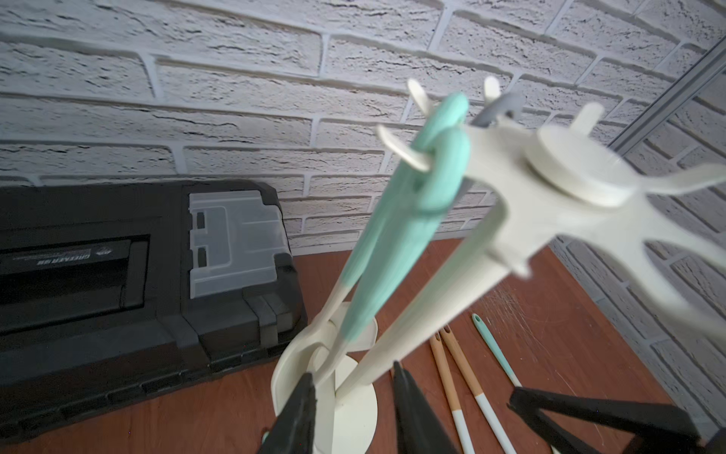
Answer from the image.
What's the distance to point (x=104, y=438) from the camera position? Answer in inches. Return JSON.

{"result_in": 11.8}

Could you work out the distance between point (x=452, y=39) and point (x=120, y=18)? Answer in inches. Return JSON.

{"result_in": 13.3}

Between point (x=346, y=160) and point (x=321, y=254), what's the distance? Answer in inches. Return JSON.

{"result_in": 7.7}

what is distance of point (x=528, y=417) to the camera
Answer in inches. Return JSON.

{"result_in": 6.2}

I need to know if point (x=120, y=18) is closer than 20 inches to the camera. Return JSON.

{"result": true}

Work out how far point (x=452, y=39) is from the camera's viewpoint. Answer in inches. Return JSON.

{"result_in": 12.3}

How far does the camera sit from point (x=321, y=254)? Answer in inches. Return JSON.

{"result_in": 20.5}

